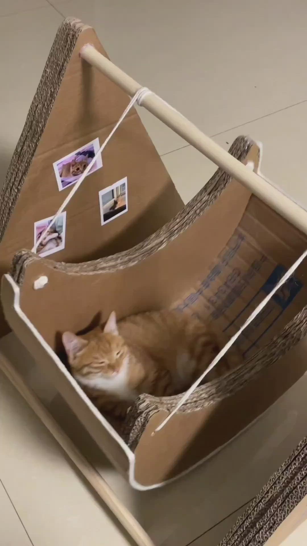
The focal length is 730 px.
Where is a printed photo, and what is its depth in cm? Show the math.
Location: (76, 164)
Edges: (56, 181), (99, 146)
Apparent size = sqrt((99 - 56)^2 + (181 - 146)^2) = 55 px
Real size ≈ 10.0 cm
Distance = focal length * real size / apparent size = 730 * 10.0 / 55 = 132.7 cm
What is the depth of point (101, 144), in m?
1.322
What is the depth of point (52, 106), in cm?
121.1
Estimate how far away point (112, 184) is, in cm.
138.8
